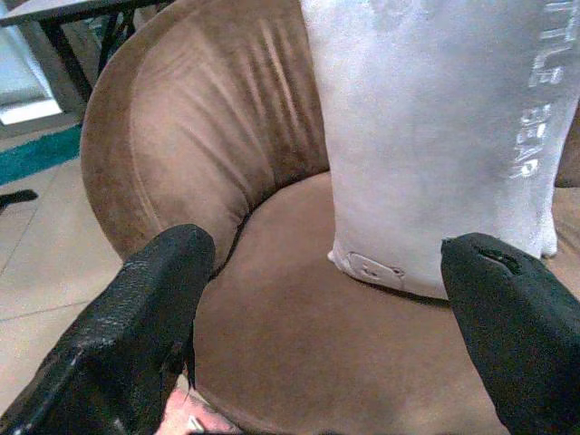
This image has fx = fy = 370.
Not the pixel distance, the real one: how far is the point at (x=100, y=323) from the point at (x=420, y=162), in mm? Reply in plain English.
The distance of the point at (x=100, y=323) from the point at (x=420, y=162) is about 363 millimeters.

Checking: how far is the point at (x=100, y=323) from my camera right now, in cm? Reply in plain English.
The estimated depth of the point at (x=100, y=323) from the camera is 6.0 centimeters.

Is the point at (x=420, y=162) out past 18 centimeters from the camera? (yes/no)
Yes.

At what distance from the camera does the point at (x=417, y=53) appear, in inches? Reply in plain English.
The camera sees the point at (x=417, y=53) at a depth of 12.8 inches.

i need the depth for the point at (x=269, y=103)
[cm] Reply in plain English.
Measured from the camera, the point at (x=269, y=103) is 68.4 centimeters away.

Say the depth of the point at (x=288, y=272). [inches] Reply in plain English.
The estimated depth of the point at (x=288, y=272) from the camera is 23.2 inches.

